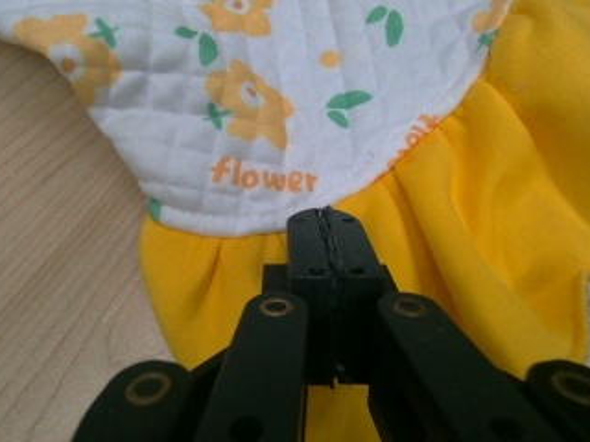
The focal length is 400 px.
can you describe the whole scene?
a small piece of clothing lies on a pale wood-grain surface, with a white quilted part printed with orange-yellow flowers and green leaves, and a gathered plain yellow part below it. the word "flower" is printed in orange on the white fabric. a black gripper with its jaws together reaches in from the bottom.
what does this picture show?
a black gripper is over a white quilted and yellow piece of clothing with a flower print, lying on a light wood-look surface.
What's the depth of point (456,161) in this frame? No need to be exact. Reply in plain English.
The camera is separated from point (456,161) by 125 mm.
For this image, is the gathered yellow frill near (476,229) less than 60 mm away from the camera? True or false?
False.
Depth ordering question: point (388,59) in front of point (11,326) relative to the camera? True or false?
False.
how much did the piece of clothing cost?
i can't tell the price from a photo.
